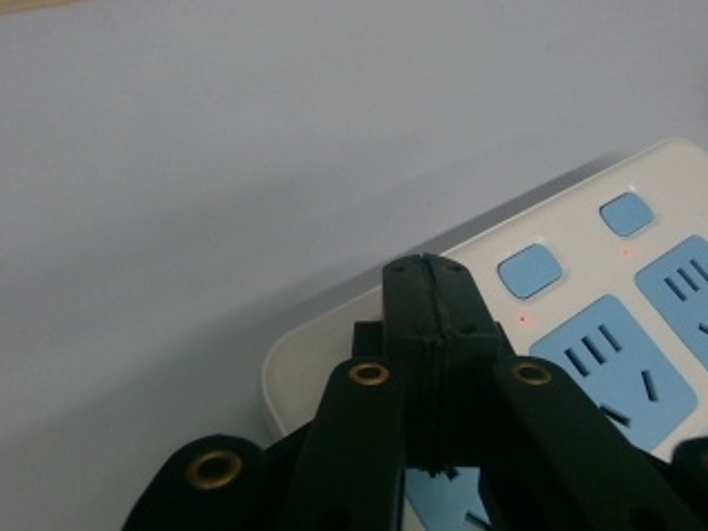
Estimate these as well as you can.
Q: i need the depth for the strip at pixel (671,321)
[mm] Number only.
A: 124
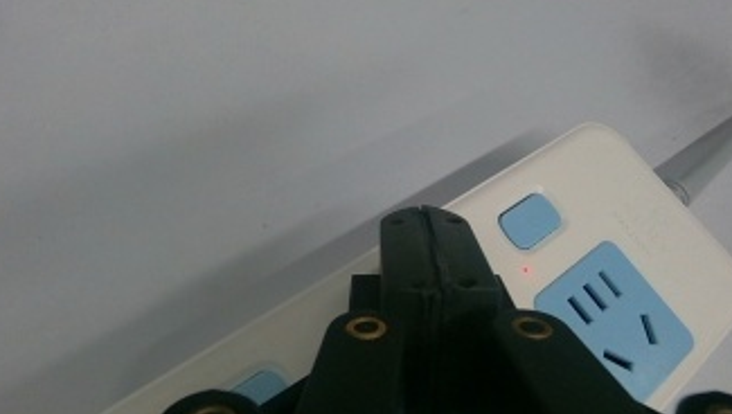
Q: i need the depth for the tiny red light at pixel (525,271)
[mm] Number only.
A: 121
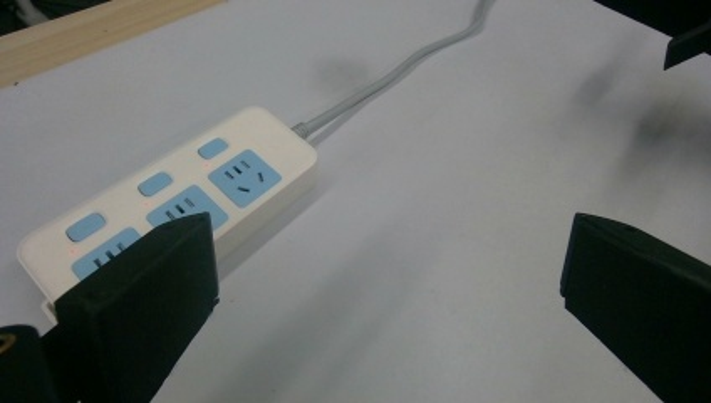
Q: i need the depth for the power strip at pixel (180,202)
[mm] Number only.
A: 215
